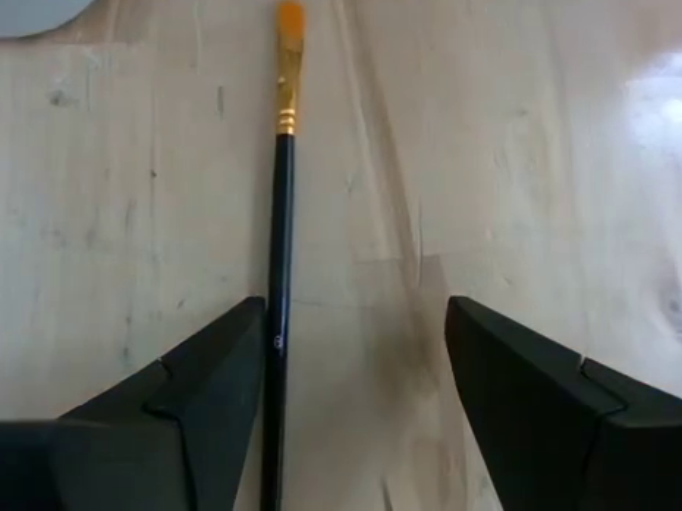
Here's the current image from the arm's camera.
[request] In 3D, how far are the fingertips from the thin dark-handled brush?
a) 8 centimetres
b) 4 centimetres
[reply] a
